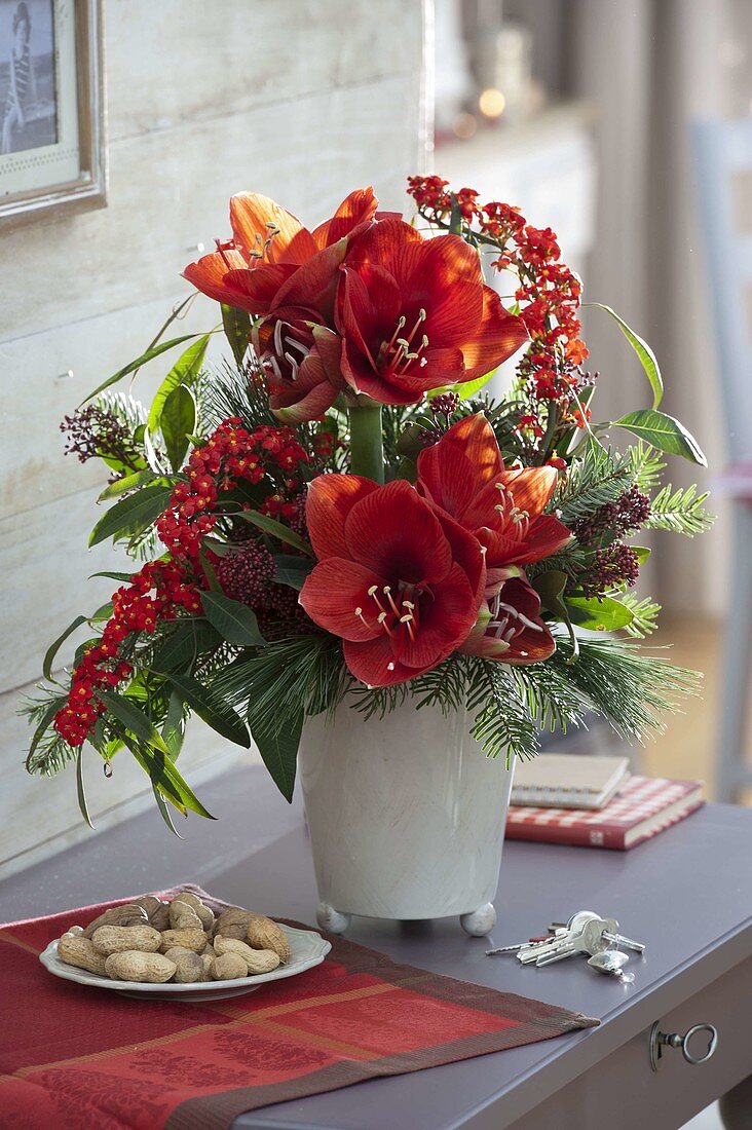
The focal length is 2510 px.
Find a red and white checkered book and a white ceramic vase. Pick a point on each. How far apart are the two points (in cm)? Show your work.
Red and white checkered book: pixel (610, 820), depth ≈ 187.3 cm
White ceramic vase: pixel (403, 817), depth ≈ 162.7 cm
Gap in the image plane ≈ 16.0 cm
Depth gap = 187.3 − 162.7 = 24.6 cm
Total distance = √(gap in the image plane² + depth gap²) = √(16.0² + 24.6²) = 29.3 cm
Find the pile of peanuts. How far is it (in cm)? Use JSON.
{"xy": [176, 942], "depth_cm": 157.8}
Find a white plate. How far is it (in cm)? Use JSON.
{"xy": [207, 989], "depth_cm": 155.0}
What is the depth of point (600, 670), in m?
1.631
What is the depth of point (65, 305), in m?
1.901
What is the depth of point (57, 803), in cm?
194.5
